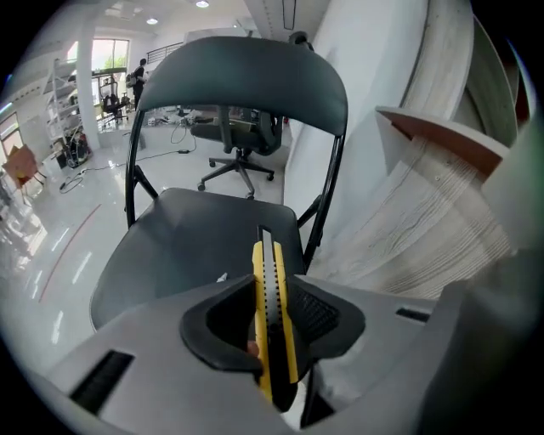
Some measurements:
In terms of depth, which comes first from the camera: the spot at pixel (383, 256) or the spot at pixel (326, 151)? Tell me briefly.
The spot at pixel (383, 256) is closest.
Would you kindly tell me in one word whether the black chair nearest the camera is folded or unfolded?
Unfolded
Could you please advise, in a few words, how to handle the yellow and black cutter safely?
Keep the blade retracted
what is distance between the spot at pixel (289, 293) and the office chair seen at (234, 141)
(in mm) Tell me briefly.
819 mm
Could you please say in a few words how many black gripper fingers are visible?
Two gripper fingers
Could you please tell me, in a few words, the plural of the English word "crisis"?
The plural is "crises"
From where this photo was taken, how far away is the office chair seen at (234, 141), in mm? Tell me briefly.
Estimated at 691 mm.
